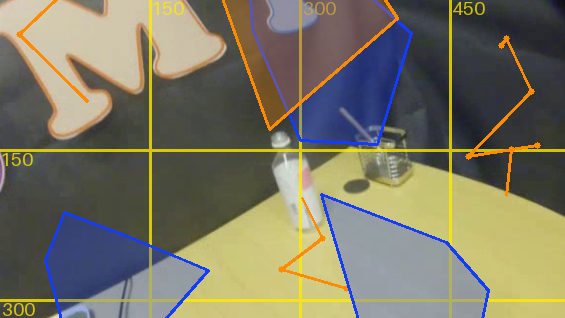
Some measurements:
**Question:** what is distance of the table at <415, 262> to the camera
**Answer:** The depth of the table at <415, 262> is 41.2 centimeters.

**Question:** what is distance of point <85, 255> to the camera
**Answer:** Relative to the camera, point <85, 255> sits at a depth of 47.4 centimeters.

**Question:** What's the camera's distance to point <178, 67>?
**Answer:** From the viewpoint of this photo, point <178, 67> is 52.9 centimeters away.

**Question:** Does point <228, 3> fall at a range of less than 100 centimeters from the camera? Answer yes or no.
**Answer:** yes

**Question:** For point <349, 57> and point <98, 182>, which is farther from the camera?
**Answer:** Checking point <349, 57> against point <98, 182>, the farther from the camera turns out to be point <349, 57>.

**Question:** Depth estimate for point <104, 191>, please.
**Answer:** The distance between the lens and point <104, 191> is 48.5 centimeters.

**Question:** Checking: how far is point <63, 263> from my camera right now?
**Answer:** Point <63, 263> has a depth from the camera of 44.7 centimeters.

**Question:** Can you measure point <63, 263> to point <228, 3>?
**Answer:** In the real scene, point <63, 263> and point <228, 3> are separated by 67.2 centimeters, point to point.

